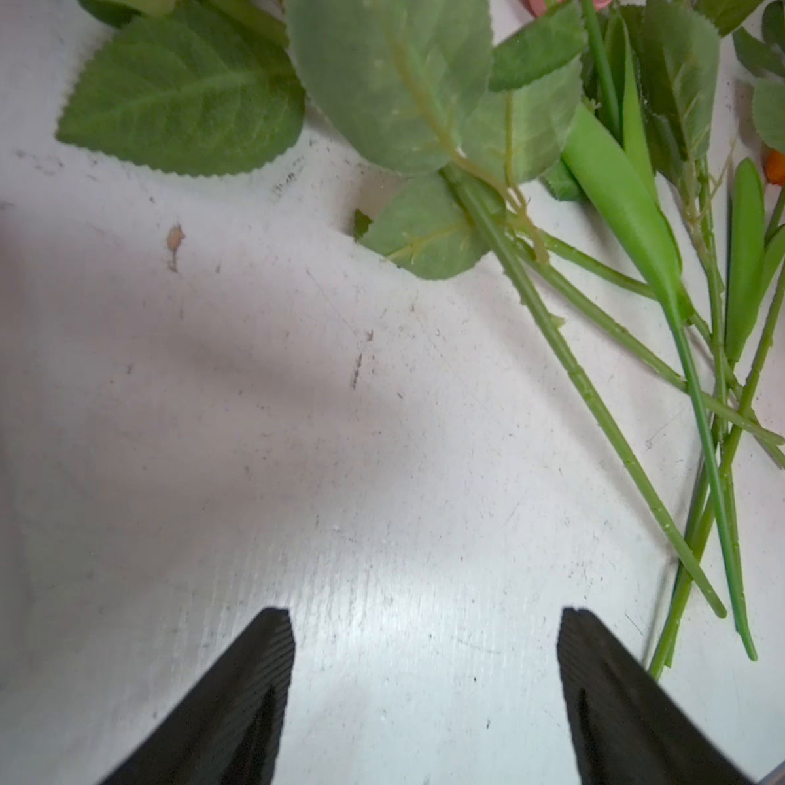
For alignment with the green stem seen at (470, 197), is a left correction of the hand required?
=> No
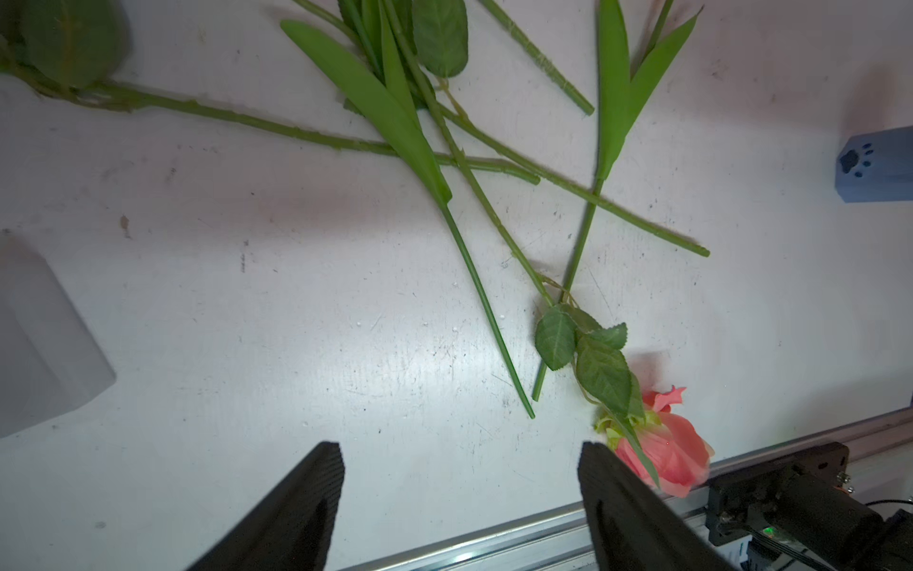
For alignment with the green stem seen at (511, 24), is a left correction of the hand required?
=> No
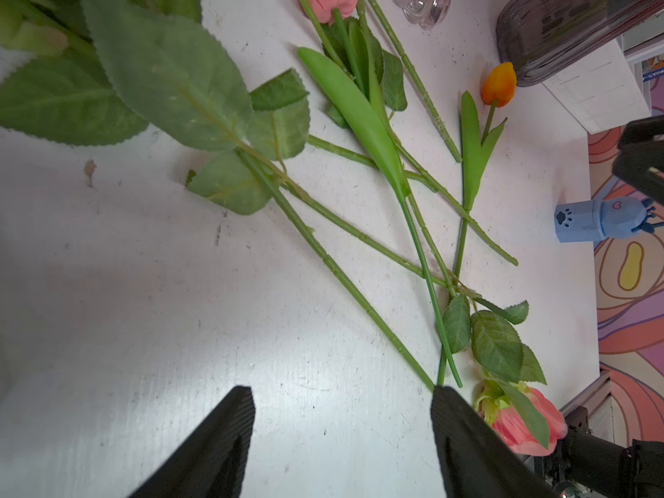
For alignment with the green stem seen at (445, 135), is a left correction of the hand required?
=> No
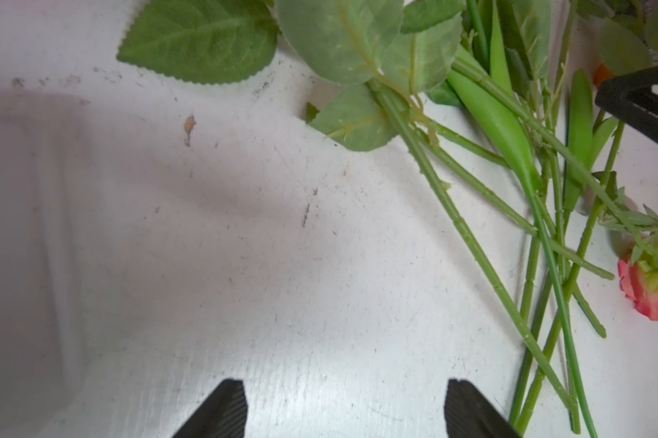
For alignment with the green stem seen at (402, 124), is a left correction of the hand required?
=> No
